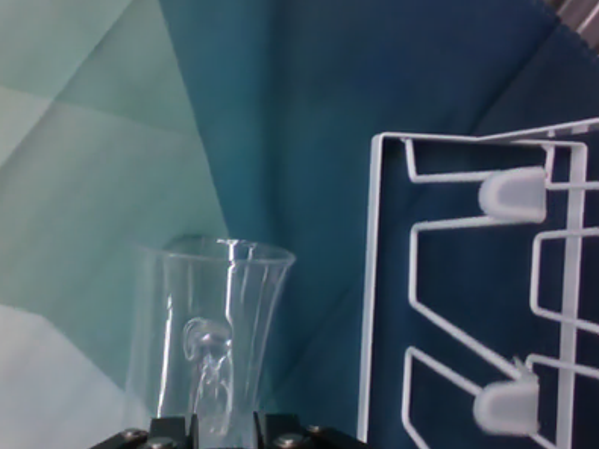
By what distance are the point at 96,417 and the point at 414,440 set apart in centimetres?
18.8

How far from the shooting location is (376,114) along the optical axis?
1.368 feet

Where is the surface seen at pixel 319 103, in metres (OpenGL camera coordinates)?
(0.011, 0.071, -0.410)

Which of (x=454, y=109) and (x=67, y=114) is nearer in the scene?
(x=67, y=114)

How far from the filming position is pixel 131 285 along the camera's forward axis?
0.391 meters

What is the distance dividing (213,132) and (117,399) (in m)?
0.166

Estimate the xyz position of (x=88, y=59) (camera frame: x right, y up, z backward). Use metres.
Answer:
(-0.119, 0.093, -0.381)

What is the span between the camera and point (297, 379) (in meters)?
0.414

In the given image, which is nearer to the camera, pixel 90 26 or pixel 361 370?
pixel 90 26

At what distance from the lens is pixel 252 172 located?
40.3cm

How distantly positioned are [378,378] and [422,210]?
0.347ft

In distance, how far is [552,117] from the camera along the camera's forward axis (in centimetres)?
43.9

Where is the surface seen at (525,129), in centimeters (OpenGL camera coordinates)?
(13.7, 5.8, -43.6)

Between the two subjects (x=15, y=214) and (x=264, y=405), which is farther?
(x=264, y=405)

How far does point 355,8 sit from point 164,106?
0.127 m

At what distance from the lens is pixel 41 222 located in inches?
14.94

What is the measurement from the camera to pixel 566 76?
440 mm

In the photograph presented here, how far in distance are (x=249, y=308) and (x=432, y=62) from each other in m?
0.183

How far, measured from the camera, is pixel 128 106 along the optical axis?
0.387 metres

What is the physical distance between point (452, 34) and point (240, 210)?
0.543ft

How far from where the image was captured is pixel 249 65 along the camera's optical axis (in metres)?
0.400
